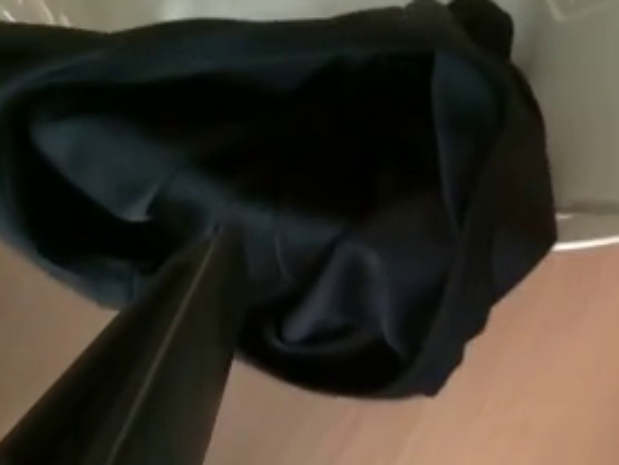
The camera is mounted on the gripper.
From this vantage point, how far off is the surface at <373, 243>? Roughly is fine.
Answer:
I'd say 21 centimetres.
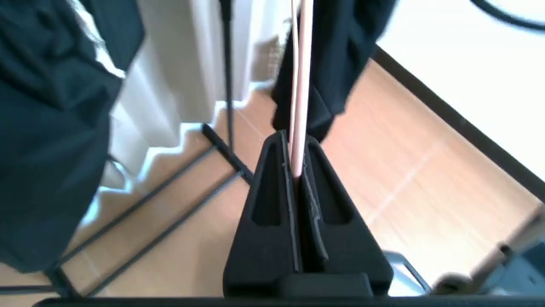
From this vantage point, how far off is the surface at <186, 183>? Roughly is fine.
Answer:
I'd say 118 centimetres.
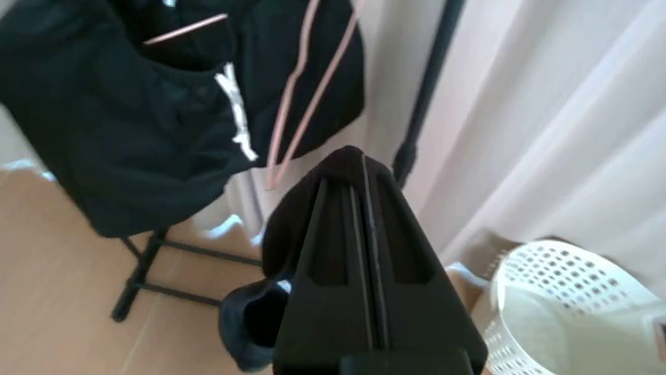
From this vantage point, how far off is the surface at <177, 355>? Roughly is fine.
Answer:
I'd say 115 centimetres.
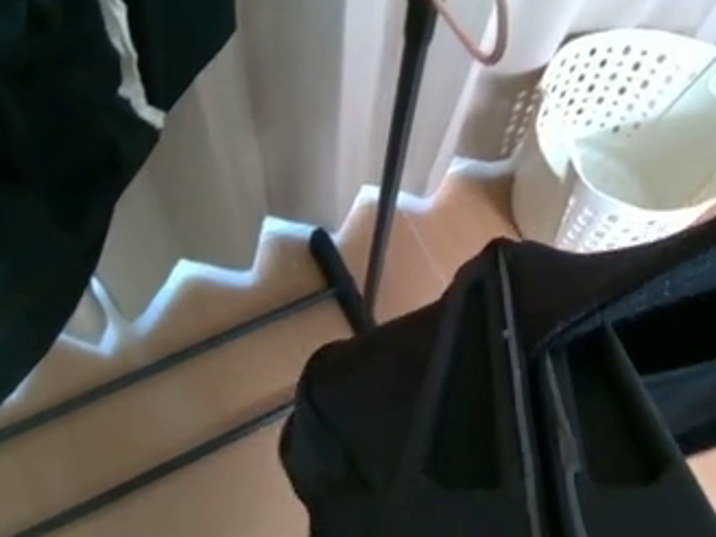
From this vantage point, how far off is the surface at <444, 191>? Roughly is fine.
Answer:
I'd say 148 centimetres.
